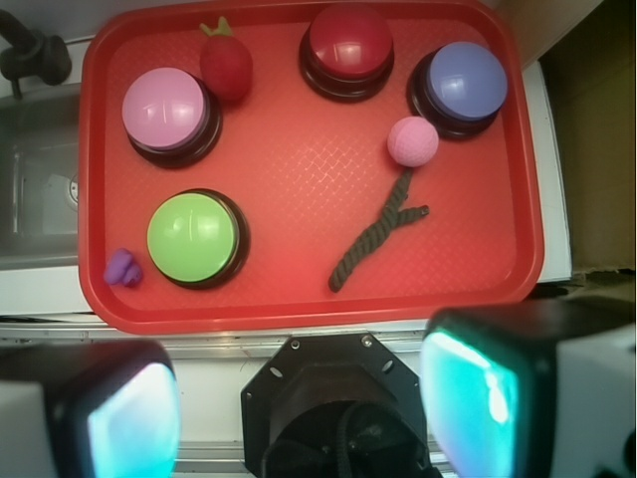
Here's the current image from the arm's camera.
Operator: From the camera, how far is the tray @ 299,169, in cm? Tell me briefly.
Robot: The tray @ 299,169 is at a depth of 30 cm.
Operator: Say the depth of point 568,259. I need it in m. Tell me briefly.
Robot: In this image, the depth of point 568,259 is roughly 0.30 m.
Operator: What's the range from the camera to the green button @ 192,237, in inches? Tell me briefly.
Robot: The z-distance from the camera to the green button @ 192,237 is 10 in.
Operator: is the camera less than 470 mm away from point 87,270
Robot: yes
